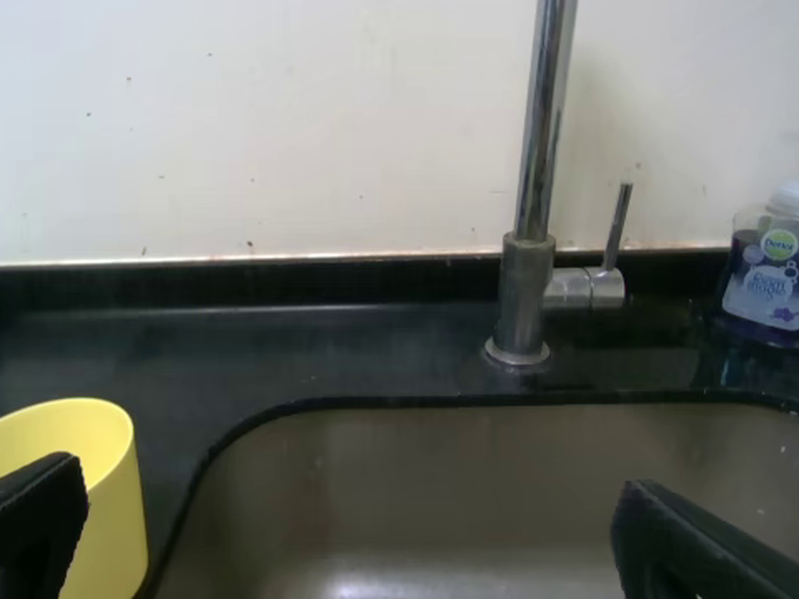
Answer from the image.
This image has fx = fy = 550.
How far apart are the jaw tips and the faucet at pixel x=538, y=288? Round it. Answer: 13 inches
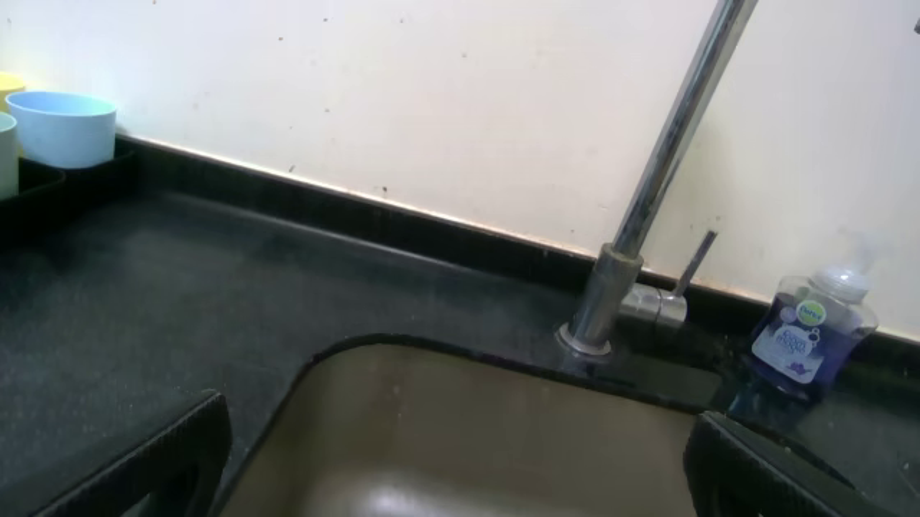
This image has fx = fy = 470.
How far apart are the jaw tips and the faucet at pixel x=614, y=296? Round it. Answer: 13 inches
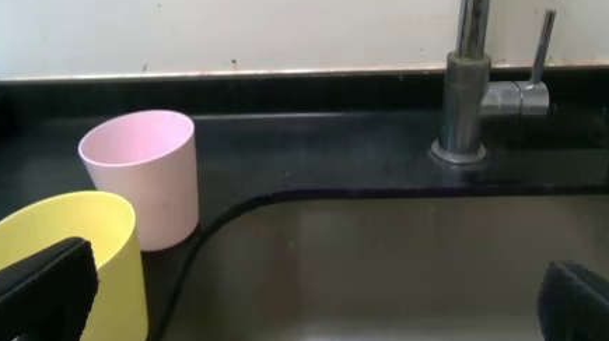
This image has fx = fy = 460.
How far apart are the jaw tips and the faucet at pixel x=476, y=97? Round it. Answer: 13 inches
